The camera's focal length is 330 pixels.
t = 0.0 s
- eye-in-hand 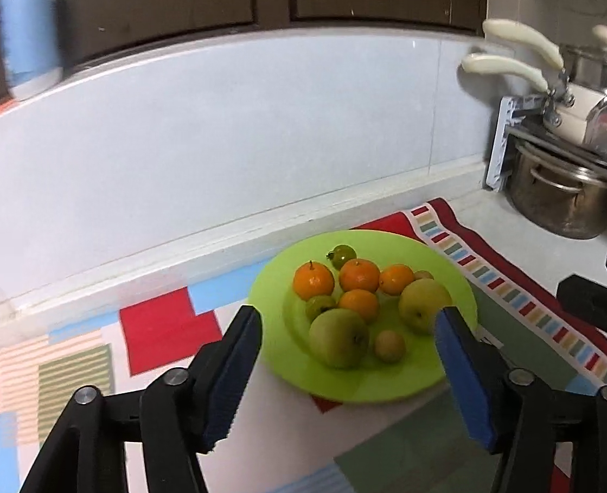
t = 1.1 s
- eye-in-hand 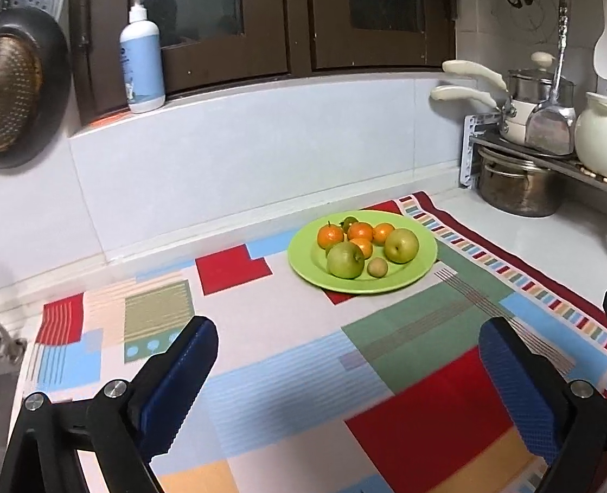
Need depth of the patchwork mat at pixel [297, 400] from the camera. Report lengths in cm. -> 30.2
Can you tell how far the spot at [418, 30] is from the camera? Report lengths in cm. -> 56.4
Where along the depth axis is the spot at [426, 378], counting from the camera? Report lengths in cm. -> 30.1
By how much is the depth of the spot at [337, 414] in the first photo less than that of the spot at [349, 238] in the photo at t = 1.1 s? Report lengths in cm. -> 26.7
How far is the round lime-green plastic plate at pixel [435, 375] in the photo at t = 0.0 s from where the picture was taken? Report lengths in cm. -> 24.2
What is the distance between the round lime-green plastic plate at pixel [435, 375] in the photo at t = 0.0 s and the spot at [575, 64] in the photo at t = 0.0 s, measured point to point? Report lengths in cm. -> 44.7
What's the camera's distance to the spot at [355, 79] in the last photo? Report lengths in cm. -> 50.8
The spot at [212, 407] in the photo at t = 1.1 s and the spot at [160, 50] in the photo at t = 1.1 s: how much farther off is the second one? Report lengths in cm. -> 9.1
